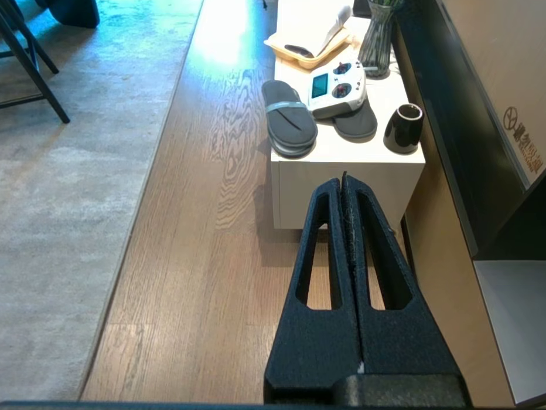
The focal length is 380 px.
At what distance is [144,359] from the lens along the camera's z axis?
1.041 meters

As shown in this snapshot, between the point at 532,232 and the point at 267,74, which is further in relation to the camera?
the point at 267,74

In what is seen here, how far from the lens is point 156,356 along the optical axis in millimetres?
1043

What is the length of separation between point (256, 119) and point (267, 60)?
0.473 metres

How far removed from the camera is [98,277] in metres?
1.184

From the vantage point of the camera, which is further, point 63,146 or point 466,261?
point 63,146

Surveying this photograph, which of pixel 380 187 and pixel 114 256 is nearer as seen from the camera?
pixel 380 187

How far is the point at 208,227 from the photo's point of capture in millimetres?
1289

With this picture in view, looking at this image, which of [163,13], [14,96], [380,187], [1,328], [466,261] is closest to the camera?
[466,261]

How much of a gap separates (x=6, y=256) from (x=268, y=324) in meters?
0.846

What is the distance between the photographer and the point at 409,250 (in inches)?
46.19

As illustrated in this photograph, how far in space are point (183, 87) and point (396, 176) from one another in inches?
46.23

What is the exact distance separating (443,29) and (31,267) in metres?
1.364

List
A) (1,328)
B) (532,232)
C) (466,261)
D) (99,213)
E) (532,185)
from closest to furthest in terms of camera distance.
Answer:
1. (532,185)
2. (532,232)
3. (466,261)
4. (1,328)
5. (99,213)

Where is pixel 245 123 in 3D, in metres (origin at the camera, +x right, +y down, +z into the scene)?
(-0.113, -0.344, 1.596)

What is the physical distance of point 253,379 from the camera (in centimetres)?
99.5

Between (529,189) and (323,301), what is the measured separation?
2.290 ft

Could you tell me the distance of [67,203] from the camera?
1356 millimetres

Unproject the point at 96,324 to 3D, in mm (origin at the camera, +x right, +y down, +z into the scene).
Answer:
(-492, 334, 1096)

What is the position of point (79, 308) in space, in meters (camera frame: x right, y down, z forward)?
(-0.552, 0.298, 1.127)

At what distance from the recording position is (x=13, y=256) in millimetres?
1239

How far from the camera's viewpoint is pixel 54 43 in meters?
1.954

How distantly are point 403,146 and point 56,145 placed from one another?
1.321 meters
